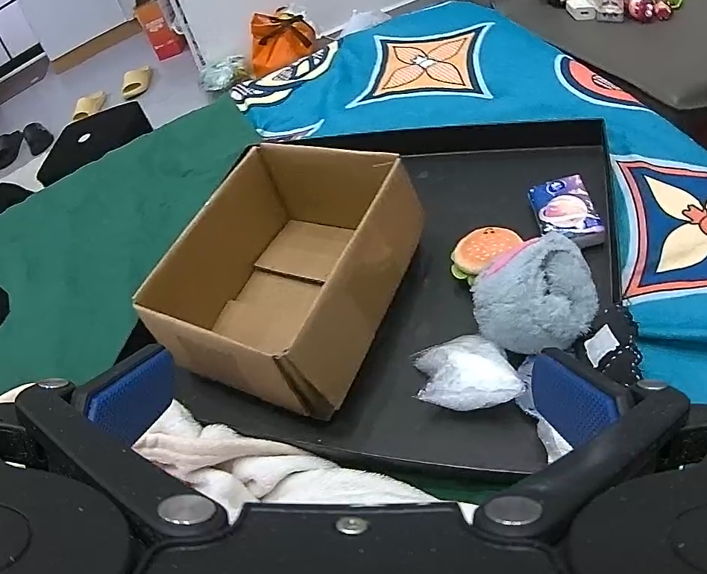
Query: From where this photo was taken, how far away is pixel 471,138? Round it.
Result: 21 inches
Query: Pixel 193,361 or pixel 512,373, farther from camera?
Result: Pixel 193,361
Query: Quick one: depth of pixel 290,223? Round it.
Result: 21 inches
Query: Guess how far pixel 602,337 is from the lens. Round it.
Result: 13 inches
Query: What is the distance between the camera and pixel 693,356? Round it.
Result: 14 inches
